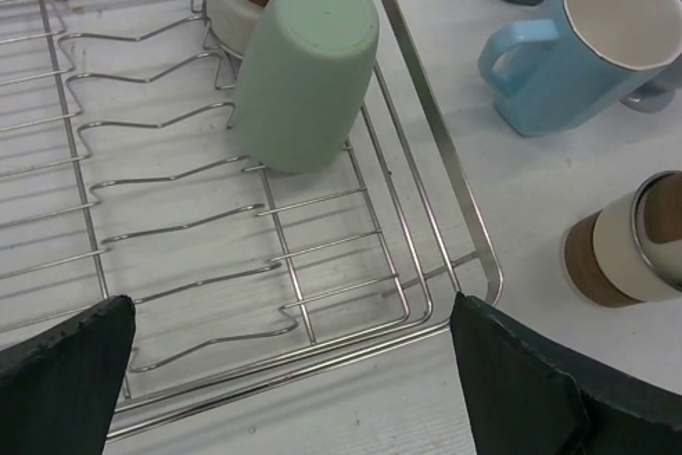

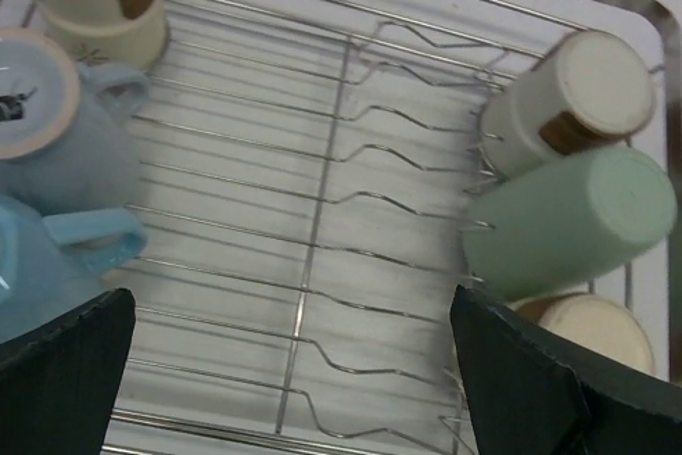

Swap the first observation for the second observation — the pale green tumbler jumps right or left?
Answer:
right
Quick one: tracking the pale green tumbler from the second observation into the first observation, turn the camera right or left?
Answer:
left
